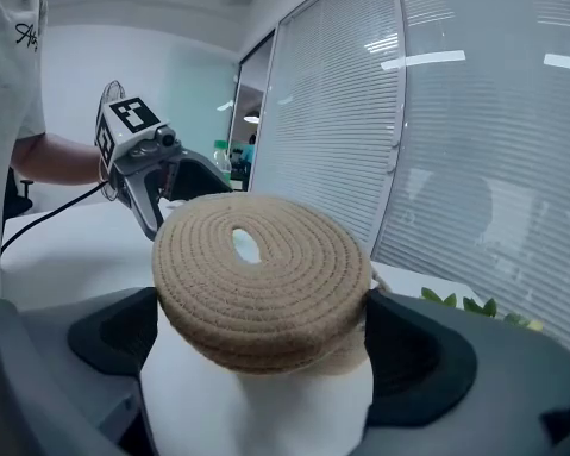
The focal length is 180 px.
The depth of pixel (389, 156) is 60.3cm.
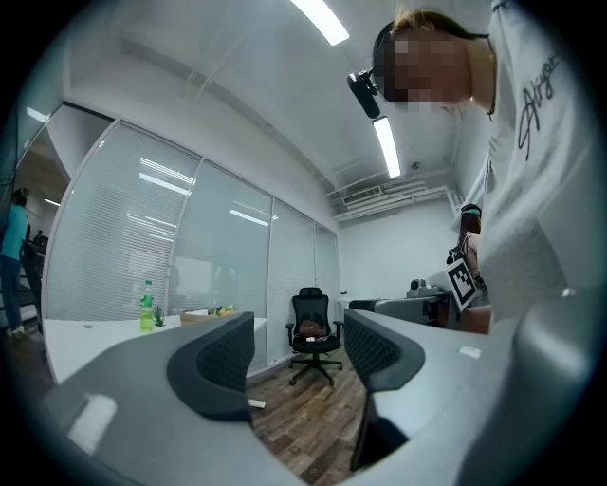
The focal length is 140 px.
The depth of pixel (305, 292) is 197.3cm.
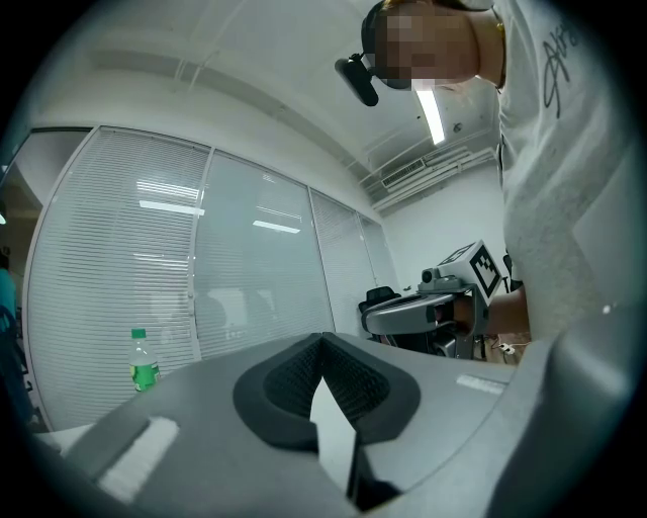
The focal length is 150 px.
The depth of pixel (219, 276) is 80.8cm.
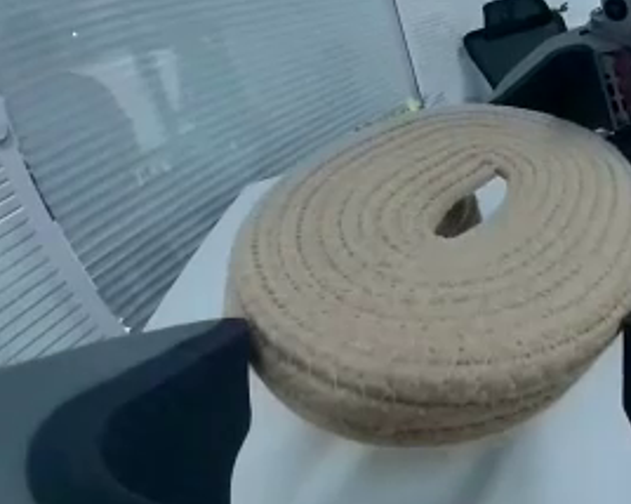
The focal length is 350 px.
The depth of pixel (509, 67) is 119.1cm.
